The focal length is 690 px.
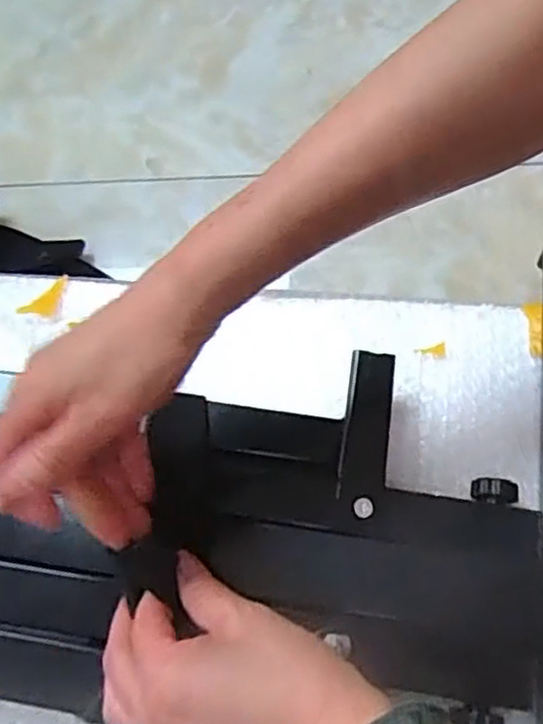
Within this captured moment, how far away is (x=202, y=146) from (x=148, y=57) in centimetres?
13.4

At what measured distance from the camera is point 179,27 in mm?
679

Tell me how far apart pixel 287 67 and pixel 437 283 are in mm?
285

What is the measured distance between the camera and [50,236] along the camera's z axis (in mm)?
609

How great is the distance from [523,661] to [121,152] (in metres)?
0.509

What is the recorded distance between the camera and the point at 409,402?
47.4cm

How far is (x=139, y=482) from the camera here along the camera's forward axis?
0.371 meters

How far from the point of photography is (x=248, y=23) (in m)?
0.669

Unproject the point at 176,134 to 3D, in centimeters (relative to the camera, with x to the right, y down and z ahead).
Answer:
(-8.6, -22.1, 63.2)

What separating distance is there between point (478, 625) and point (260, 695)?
145 mm

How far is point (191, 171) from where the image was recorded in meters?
0.613

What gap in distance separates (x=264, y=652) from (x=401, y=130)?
23.4 cm

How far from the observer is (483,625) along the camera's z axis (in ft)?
1.306

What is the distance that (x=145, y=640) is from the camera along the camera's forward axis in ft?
1.140

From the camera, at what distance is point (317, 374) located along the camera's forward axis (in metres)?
0.499

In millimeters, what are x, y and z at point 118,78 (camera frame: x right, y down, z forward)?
(-147, -286, 662)

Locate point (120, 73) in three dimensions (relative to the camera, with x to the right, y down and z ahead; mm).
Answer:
(-146, -293, 664)
